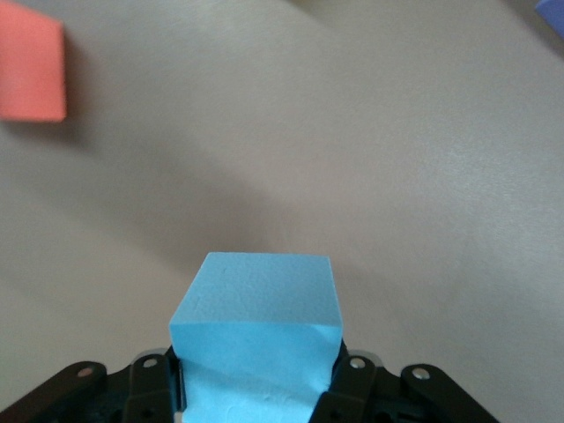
Q1. Could you estimate how far the light blue block at (x=256, y=308) is from the camera?
A: 3.6 centimetres
B: 7.9 centimetres
C: 5.3 centimetres
D: 11.8 centimetres
A1. D

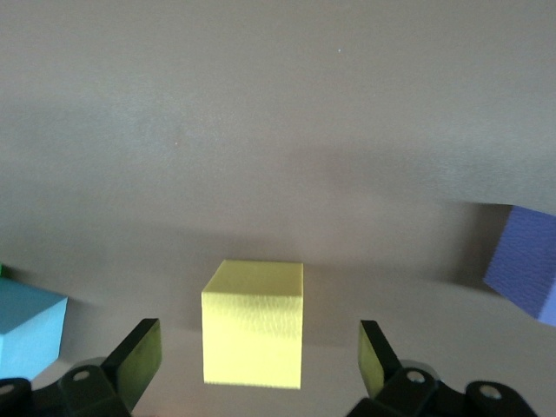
Q2. Could you estimate how far the yellow block at (x=253, y=324) is from the camera?
A: 20.2 centimetres
B: 31.3 centimetres
C: 48.5 centimetres
A2. A

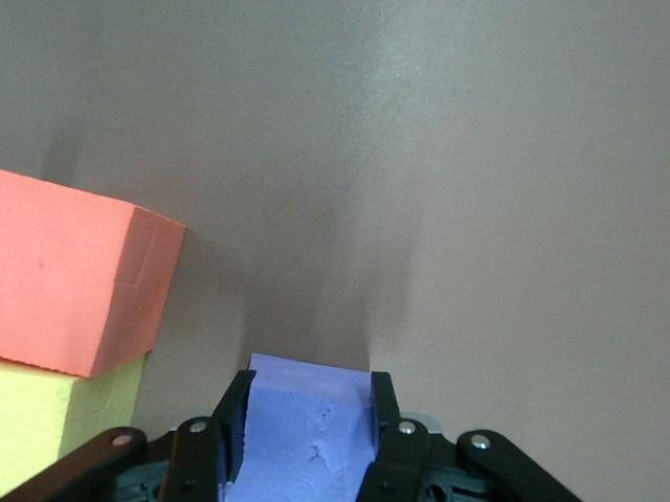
Q3. Could you estimate how far the orange block at (x=73, y=272) is from the camera?
A: 13.6 centimetres
B: 2.8 centimetres
C: 6.2 centimetres
A3. A

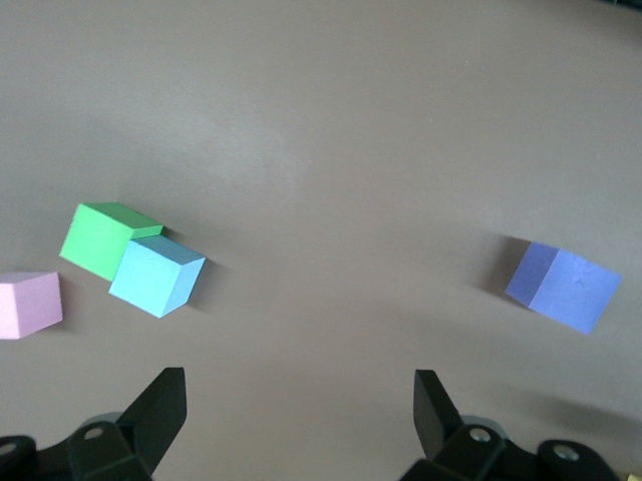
Q4. Could you estimate how far the loose purple block at (x=565, y=289) is from the camera?
A: 10.1 centimetres
B: 18.7 centimetres
C: 34.7 centimetres
D: 64.4 centimetres
A4. C

